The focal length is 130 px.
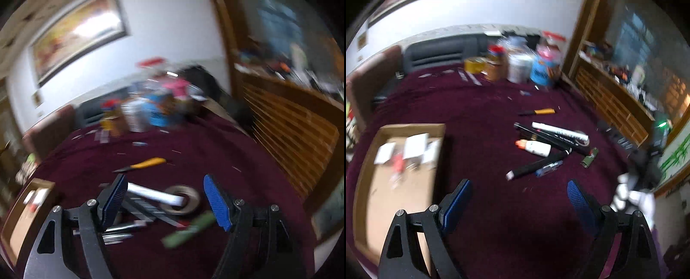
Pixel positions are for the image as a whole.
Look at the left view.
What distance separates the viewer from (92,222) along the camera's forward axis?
4.9 centimetres

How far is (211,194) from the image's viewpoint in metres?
0.09

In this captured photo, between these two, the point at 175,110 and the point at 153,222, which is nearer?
the point at 153,222

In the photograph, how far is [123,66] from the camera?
141.9cm

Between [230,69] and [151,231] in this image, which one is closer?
[151,231]

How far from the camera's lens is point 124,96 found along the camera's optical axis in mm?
1398

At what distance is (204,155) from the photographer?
0.920ft

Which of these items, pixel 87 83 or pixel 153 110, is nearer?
pixel 153 110

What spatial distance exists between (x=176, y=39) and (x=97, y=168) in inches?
64.77

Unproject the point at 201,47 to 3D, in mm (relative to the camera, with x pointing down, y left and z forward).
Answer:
(-1170, -449, 1302)

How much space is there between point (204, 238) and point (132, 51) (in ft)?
5.83

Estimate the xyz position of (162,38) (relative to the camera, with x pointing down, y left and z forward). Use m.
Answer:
(-1.251, 0.037, 1.257)

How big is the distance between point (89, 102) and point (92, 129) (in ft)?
3.74

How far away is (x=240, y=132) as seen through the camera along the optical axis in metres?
0.28

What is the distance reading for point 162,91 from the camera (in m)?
0.35

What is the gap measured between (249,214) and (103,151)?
1.418 feet

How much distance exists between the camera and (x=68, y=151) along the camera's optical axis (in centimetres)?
48.6
